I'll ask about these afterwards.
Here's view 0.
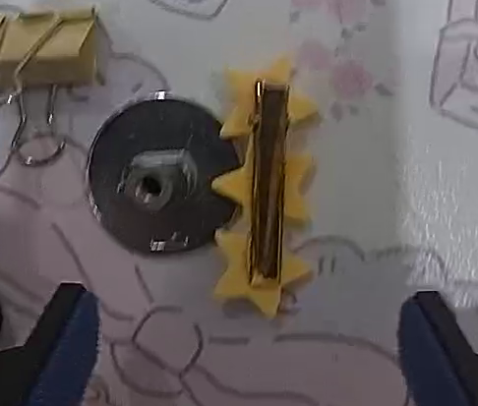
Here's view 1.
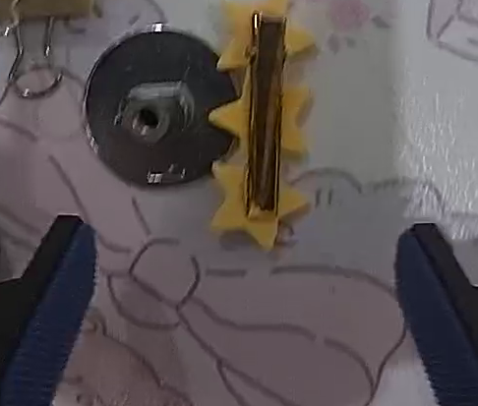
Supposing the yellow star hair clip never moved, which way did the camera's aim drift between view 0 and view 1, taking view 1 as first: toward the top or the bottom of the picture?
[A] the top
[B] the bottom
A

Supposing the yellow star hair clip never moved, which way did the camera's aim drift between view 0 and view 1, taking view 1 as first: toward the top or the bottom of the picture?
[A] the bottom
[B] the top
B

